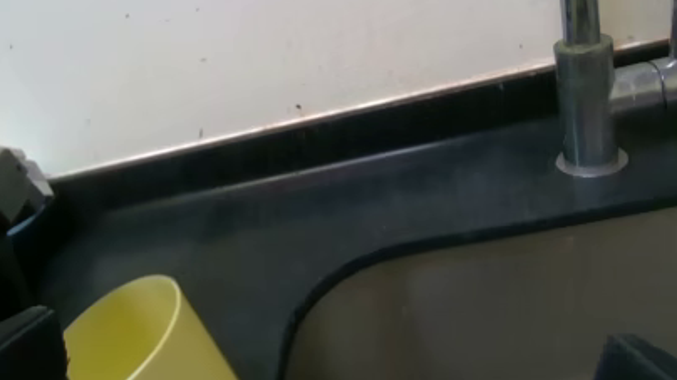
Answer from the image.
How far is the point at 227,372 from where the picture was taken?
25.4 centimetres
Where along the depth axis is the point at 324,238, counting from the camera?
42.5 centimetres
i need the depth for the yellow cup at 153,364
21.6 centimetres
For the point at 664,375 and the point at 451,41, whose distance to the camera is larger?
The point at 451,41
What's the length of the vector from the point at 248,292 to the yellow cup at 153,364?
17.7 centimetres
